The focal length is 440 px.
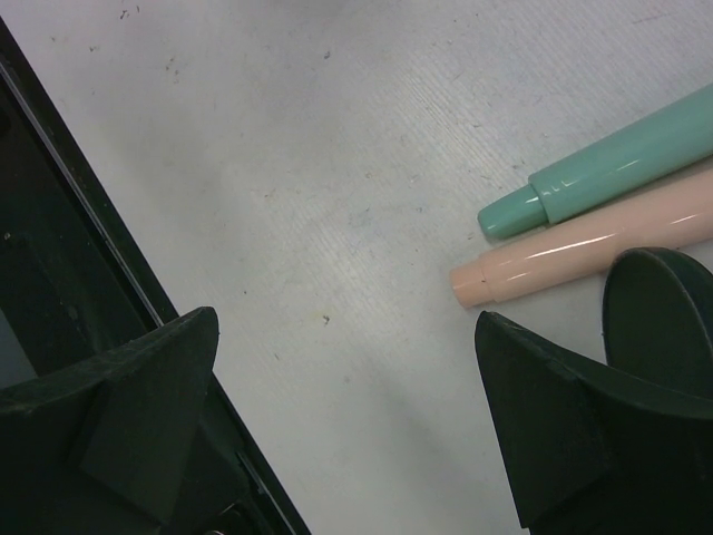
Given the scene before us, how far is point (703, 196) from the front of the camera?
0.21 metres

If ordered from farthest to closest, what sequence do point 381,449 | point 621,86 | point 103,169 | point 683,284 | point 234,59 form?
point 103,169
point 234,59
point 381,449
point 621,86
point 683,284

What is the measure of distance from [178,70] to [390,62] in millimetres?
178

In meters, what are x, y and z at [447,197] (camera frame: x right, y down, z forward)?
(0.061, -0.045, 0.288)

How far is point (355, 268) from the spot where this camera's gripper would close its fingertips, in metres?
0.16

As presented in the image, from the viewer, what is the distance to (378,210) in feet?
0.99

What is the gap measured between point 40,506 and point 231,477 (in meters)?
0.31

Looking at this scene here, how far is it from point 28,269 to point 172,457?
0.40 metres

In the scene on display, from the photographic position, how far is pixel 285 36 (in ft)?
1.06

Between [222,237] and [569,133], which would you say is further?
[222,237]

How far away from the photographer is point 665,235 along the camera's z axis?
0.22 metres

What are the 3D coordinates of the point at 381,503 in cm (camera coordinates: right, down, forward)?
(1.9, 16.6, 30.4)

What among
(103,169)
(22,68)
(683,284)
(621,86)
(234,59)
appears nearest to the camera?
(683,284)

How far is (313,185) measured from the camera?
31.8 cm

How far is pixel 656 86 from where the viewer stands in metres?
0.25

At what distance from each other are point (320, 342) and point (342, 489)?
0.351 feet

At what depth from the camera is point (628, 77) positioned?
0.25 meters

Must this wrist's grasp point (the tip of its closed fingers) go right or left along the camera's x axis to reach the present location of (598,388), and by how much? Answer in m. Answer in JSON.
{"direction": "right", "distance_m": 0.049}

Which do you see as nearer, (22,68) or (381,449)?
(381,449)

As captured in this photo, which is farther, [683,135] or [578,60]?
[578,60]

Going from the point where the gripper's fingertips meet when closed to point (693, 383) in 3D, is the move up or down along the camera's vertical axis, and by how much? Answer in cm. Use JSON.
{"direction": "down", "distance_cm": 2.6}

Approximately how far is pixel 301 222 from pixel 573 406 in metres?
0.26

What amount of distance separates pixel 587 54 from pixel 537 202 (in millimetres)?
100

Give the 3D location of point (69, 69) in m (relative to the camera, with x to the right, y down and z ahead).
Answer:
(-0.259, -0.178, 0.394)

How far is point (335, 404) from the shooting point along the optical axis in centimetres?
31.4

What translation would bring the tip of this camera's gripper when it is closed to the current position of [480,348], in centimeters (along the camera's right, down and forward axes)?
(4.5, 0.9, -0.4)

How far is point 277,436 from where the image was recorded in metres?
0.33
